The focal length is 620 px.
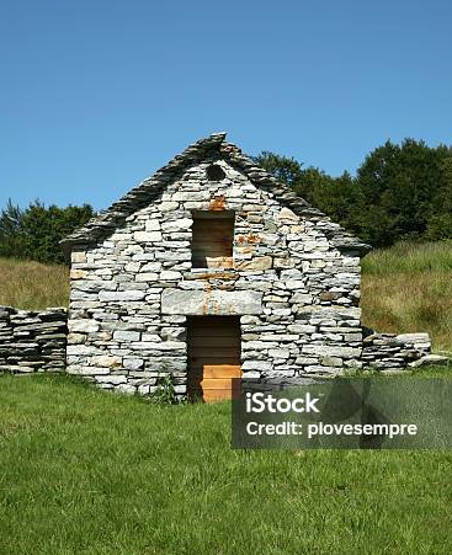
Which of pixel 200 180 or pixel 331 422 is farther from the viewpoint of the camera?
pixel 200 180

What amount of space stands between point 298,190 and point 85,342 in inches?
1577

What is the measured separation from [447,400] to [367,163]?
1724 inches

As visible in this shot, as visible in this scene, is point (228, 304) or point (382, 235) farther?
point (382, 235)

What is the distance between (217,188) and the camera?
12967 mm

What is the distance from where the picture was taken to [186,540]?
4585 mm

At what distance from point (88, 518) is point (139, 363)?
7.43 metres

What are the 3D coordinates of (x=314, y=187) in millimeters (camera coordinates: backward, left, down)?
(-49291, -7096, -7192)

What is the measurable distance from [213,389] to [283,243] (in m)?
3.36

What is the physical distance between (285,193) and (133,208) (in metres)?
3.18

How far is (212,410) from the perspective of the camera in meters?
9.84

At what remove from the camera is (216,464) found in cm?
638

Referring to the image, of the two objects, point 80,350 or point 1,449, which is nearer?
point 1,449

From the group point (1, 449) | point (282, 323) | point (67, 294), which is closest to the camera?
point (1, 449)

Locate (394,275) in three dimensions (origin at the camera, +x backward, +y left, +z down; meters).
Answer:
(-22.60, -6.21, -0.09)

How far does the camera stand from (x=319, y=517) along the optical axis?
5008 mm

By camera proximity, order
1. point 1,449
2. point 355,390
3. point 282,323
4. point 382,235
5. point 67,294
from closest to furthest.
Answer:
point 1,449
point 355,390
point 282,323
point 67,294
point 382,235

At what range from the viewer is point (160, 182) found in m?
12.9

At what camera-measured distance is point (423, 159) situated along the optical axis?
46.8m

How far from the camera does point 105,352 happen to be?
12.5m

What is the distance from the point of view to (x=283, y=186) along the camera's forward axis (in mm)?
12863

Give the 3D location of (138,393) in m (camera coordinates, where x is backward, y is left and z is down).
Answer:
(-12.32, 1.75, 2.32)

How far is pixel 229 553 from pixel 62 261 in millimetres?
44011
